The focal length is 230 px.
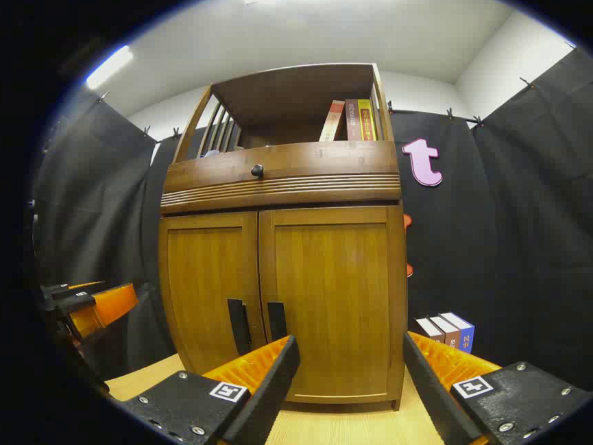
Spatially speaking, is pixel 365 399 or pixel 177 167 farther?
pixel 177 167

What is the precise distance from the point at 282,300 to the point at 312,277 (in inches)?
3.23

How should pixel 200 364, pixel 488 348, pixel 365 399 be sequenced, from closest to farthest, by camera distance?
pixel 365 399 < pixel 200 364 < pixel 488 348

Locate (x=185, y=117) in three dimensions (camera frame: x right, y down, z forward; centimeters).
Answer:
(-92.3, -92.1, 137.6)

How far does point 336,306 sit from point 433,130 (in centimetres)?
112.3

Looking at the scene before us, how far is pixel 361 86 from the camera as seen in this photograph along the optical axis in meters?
0.62

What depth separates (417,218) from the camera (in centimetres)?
85.2

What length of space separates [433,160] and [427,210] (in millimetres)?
300

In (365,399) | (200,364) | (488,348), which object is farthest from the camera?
(488,348)

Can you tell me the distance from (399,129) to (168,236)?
3.682 feet

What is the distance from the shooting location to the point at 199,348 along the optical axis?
43.8cm

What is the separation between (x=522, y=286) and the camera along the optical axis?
56.9 centimetres

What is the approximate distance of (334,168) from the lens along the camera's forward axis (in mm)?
437

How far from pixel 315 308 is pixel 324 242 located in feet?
0.48

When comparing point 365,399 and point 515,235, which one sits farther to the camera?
point 515,235

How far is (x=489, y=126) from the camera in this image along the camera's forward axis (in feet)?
2.57

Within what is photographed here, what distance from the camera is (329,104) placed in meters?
0.76

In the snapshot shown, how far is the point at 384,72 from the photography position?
1.57m

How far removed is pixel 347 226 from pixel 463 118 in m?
1.23

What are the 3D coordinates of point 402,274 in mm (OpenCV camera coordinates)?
(192, 110, 360)

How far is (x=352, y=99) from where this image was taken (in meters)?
0.64

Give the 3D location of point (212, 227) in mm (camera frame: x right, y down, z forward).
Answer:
(-190, 11, 467)

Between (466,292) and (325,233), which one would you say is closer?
(325,233)
